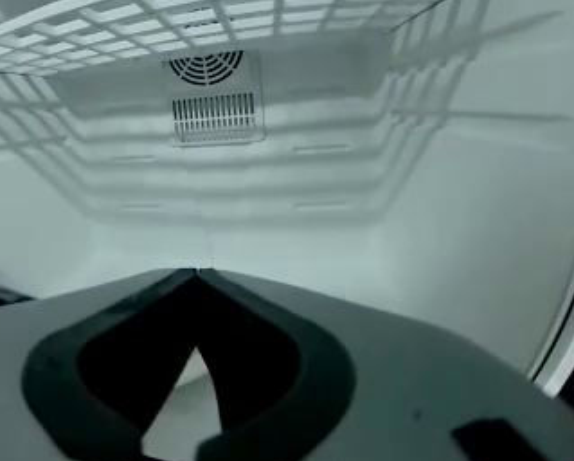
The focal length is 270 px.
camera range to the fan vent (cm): 25.4
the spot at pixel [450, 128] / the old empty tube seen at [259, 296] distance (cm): Can't see any old empty tube.
